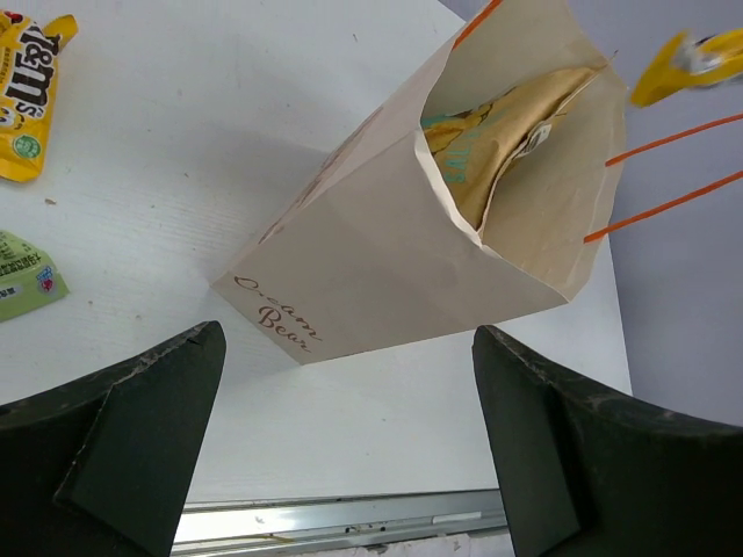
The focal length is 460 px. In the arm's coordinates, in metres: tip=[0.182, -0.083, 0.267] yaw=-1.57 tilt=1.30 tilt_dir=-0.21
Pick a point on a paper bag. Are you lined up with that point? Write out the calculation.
Paper bag: at (373, 263)
Where the gripper would land if lowered vertically: (149, 393)
Error right in the picture: about 0.060 m
Error up in the picture: about 0.059 m
Picture right, in the arm's axes = (cos(yaw), sin(yaw)) = (cos(-1.57), sin(-1.57)) = (0.001, -1.000)
Picture up, in the arm's axes = (-sin(yaw), cos(yaw)) = (1.000, 0.001)
Move = error right * picture right + error up * picture up = 0.060 * (0.001, -1.000) + 0.059 * (1.000, 0.001) = (0.059, -0.060) m
Goal = tip + move = (0.182, -0.083) + (0.059, -0.060) = (0.241, -0.143) m
Distance to move = sqrt(0.059^2 + (-0.060)^2) = 0.084 m
Lined up (within 0.02 m)? 0.084 >= 0.02, so no
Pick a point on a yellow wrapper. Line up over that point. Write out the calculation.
Yellow wrapper: at (476, 144)
Where the gripper would land if lowered vertically: (149, 393)
Error right in the picture: about 0.099 m
Error up in the picture: about 0.128 m
Picture right, in the arm's axes = (cos(yaw), sin(yaw)) = (cos(-1.57), sin(-1.57)) = (0.001, -1.000)
Picture up, in the arm's axes = (-sin(yaw), cos(yaw)) = (1.000, 0.001)
Move = error right * picture right + error up * picture up = 0.099 * (0.001, -1.000) + 0.128 * (1.000, 0.001) = (0.128, -0.099) m
Goal = tip + move = (0.182, -0.083) + (0.128, -0.099) = (0.310, -0.182) m
Distance to move = sqrt(0.128^2 + (-0.099)^2) = 0.162 m
Lined up before the move (within 0.02 m)? 0.162 >= 0.02, so no
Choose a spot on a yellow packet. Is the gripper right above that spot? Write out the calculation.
Yellow packet: at (29, 46)
Where the gripper would land if lowered vertically: (149, 393)
Error right in the picture: about -0.125 m
Error up in the picture: about 0.227 m
Picture right, in the arm's axes = (cos(yaw), sin(yaw)) = (cos(-1.57), sin(-1.57)) = (0.001, -1.000)
Picture up, in the arm's axes = (-sin(yaw), cos(yaw)) = (1.000, 0.001)
Move = error right * picture right + error up * picture up = -0.125 * (0.001, -1.000) + 0.227 * (1.000, 0.001) = (0.227, 0.125) m
Goal = tip + move = (0.182, -0.083) + (0.227, 0.125) = (0.409, 0.042) m
Distance to move = sqrt(0.227^2 + 0.125^2) = 0.259 m
Lined up (within 0.02 m)? 0.259 >= 0.02, so no
